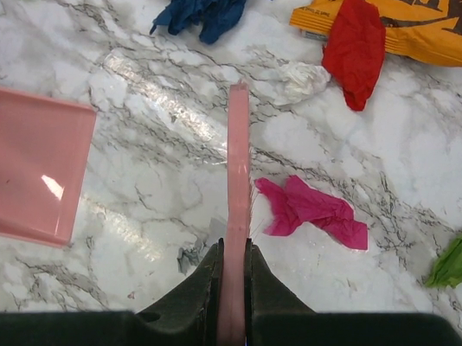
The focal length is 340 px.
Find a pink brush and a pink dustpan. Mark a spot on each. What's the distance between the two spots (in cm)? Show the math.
Pink brush: pixel (240, 201), depth ≈ 16.3 cm
Pink dustpan: pixel (29, 139), depth ≈ 34.5 cm
Offset in the image plane ≈ 23.1 cm
Depth offset = 34.5 − 16.3 = 18.2 cm
Total distance = √(offset in the image plane² + depth offset²) = √(23.1² + 18.2²) = 29.4 cm
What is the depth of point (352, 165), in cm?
33.4
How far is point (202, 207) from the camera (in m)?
0.339
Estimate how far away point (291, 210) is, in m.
0.325
